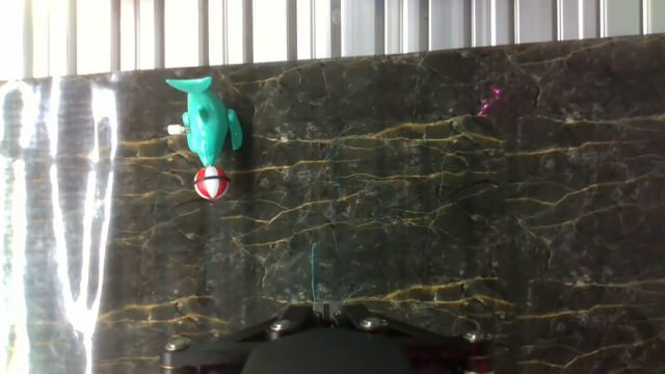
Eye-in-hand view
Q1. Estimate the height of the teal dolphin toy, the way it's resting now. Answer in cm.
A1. 4.5 cm.

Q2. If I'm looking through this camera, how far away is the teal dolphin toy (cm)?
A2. 39.2 cm.

